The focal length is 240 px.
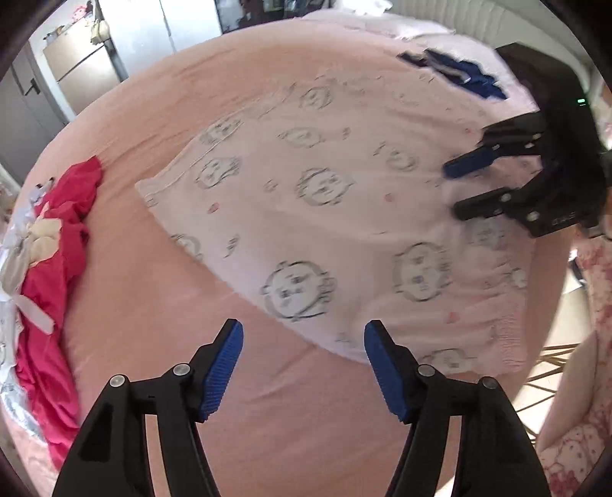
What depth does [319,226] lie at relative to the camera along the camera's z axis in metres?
0.177

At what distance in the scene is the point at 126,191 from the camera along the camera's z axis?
0.224 meters

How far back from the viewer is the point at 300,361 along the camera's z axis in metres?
0.139

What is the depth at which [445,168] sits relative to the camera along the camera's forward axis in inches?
7.20

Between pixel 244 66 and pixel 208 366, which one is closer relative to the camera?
pixel 208 366

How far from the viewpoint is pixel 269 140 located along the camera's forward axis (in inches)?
8.92

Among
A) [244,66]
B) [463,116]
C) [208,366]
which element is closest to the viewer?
[208,366]

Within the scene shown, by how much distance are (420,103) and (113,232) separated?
432mm

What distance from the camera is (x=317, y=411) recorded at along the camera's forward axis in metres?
0.125

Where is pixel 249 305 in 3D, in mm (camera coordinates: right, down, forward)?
(-37, 30, 157)

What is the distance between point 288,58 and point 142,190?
1.298ft

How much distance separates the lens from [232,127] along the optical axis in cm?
24.8

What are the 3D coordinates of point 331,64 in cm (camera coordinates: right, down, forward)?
(5.3, -36.8, 32.7)

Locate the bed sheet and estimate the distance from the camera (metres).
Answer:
(268, 69), 0.332 metres

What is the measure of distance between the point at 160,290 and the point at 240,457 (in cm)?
14.0

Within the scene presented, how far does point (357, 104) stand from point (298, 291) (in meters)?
0.252

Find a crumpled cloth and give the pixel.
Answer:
(57, 268)

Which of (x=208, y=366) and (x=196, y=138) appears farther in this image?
(x=196, y=138)

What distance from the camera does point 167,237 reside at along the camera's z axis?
0.186m
